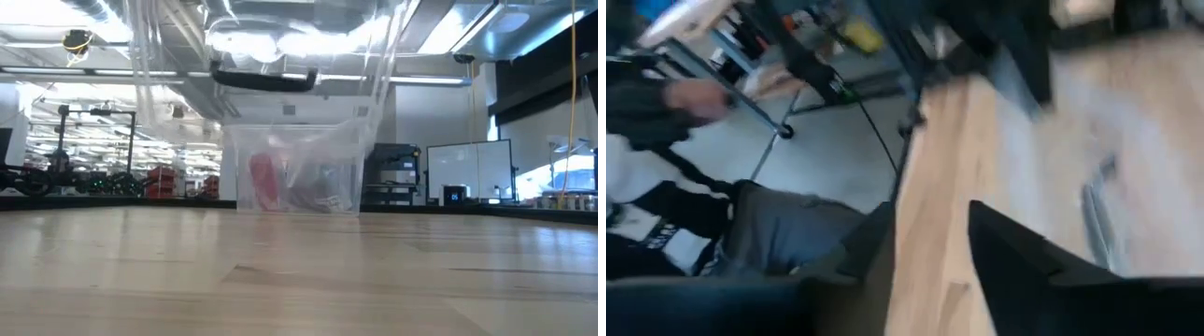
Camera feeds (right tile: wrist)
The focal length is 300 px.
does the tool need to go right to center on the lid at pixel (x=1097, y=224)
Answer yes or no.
yes
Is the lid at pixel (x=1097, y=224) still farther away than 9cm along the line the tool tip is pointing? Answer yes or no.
yes
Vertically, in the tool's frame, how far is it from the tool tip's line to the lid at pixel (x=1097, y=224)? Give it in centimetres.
down by 12.2
